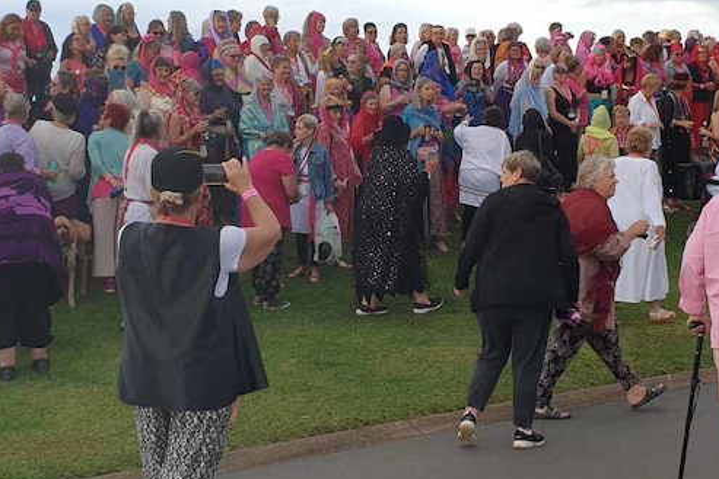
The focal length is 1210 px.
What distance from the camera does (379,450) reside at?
765 cm

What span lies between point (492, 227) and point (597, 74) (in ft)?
33.8

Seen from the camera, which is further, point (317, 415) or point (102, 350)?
point (102, 350)

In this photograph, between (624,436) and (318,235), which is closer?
(624,436)

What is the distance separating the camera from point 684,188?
16.1 m

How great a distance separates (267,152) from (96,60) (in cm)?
393

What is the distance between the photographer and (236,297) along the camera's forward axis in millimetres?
5287

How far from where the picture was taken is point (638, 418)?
828cm

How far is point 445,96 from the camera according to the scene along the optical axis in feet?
50.9

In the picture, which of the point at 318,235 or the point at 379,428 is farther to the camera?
the point at 318,235

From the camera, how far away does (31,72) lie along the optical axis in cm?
1392

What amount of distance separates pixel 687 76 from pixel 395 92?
5322 millimetres

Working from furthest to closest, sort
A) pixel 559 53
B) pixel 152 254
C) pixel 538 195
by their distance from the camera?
pixel 559 53
pixel 538 195
pixel 152 254

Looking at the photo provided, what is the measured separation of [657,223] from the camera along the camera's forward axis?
10.5 meters

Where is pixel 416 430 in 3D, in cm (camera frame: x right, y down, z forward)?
(38, 126, 807)

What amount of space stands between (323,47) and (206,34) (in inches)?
64.7

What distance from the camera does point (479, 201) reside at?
43.4ft

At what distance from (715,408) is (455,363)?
212cm

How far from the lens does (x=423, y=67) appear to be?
15.8 m

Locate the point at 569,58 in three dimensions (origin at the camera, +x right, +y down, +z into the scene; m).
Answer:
(2.81, -2.42, 15.99)

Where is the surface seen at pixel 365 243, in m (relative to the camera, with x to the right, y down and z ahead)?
(0.06, 0.04, 11.54)

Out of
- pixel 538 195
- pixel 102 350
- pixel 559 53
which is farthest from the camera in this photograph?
pixel 559 53

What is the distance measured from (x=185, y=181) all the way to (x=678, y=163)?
1232cm
